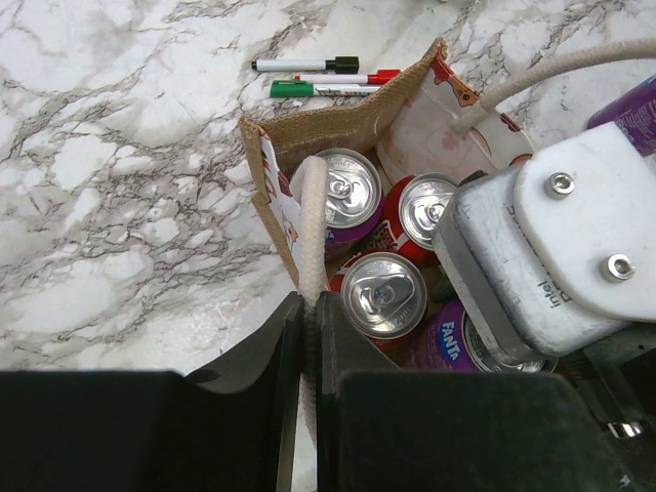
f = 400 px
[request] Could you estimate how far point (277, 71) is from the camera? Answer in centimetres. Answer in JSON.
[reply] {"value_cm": 38.8}
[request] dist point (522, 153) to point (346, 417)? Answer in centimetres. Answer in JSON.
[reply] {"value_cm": 25.1}
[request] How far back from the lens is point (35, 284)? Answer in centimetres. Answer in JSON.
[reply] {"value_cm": 33.0}
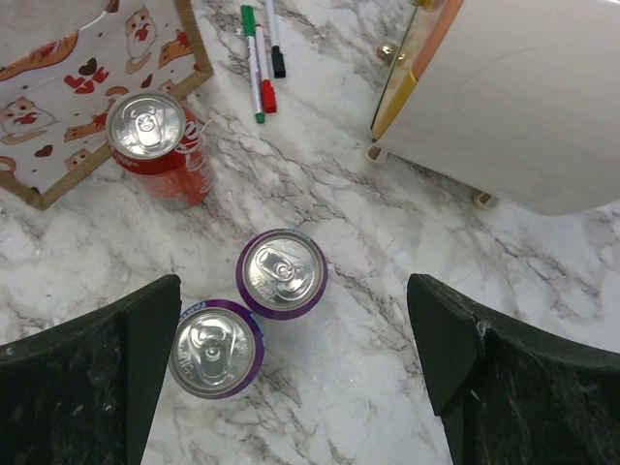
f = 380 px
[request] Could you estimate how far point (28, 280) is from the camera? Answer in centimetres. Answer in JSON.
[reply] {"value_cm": 34.2}
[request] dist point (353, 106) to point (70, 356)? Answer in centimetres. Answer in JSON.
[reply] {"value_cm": 38.9}
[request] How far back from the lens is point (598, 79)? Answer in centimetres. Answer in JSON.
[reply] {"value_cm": 20.0}
